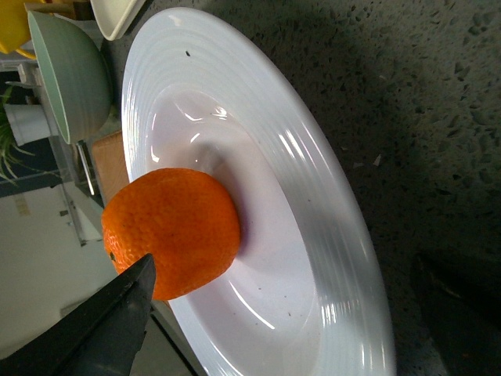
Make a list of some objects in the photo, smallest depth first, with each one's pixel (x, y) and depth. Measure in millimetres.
white plate: [303, 294]; 153 mm
light green bowl: [75, 76]; 290 mm

